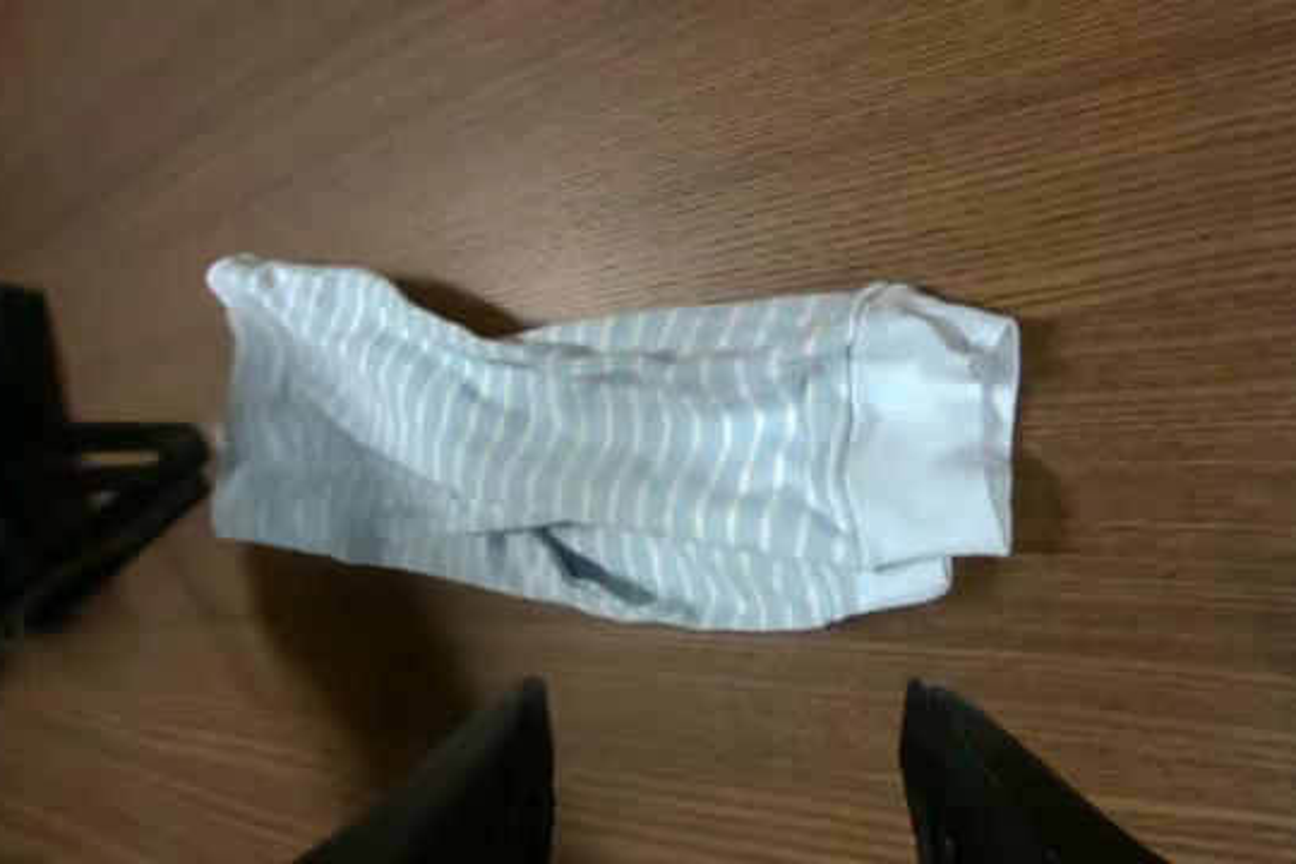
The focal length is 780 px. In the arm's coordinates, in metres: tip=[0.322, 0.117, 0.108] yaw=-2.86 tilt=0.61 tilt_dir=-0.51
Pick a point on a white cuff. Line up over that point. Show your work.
White cuff: pixel (932, 457)
Where the gripper would land: (945, 567)
Gap right in the image ≈ -0.003 m
Gap up in the image ≈ 0.028 m
Image right, in the arm's axes = (cos(yaw), sin(yaw)) = (cos(-2.86), sin(-2.86)) = (-0.961, -0.278)
Image up, in the arm's axes = (-sin(yaw), cos(yaw)) = (0.278, -0.961)
Move = gap right · image right + gap up · image up = -0.003 · (-0.961, -0.278) + 0.028 · (0.278, -0.961) = (0.011, -0.026) m
New position = tip + move = (0.322, 0.117) + (0.011, -0.026) = (0.333, 0.091) m
Distance to move = √(0.011² + (-0.026)²) = 0.028 m
Lined up before moving (within 0.02 m)? 0.028 ≥ 0.02, so no
